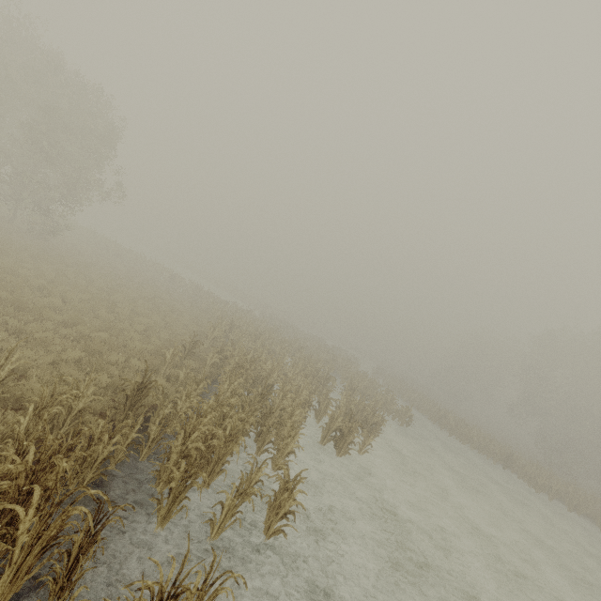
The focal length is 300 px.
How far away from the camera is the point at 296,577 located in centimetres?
627

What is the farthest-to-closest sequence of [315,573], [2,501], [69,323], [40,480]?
[69,323]
[315,573]
[40,480]
[2,501]

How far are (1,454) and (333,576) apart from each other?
690cm

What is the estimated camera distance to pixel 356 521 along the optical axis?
9.16 m

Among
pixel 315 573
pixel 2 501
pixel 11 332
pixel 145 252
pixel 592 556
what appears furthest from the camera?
pixel 145 252

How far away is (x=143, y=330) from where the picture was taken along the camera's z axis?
14828 millimetres

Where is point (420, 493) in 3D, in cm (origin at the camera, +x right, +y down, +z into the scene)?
(534, 860, 1340)

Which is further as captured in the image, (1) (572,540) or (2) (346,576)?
(1) (572,540)

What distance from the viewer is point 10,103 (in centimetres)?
2081

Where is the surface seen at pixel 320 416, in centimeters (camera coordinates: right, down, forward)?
(101, 579, 1500)

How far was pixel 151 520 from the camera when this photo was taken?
5.80 meters

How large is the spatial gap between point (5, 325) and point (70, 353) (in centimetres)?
282

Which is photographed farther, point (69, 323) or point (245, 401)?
point (69, 323)

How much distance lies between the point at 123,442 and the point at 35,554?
93.6 inches

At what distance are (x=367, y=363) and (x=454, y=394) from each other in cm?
1842

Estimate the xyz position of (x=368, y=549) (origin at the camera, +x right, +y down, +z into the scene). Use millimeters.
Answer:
(1864, 6825, 8227)

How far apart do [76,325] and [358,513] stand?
12.1 meters

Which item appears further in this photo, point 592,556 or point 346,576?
point 592,556

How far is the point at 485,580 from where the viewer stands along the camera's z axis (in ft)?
31.4

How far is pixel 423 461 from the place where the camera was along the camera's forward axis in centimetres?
1783

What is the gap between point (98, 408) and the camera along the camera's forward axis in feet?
25.1

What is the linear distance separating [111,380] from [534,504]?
26.9 metres
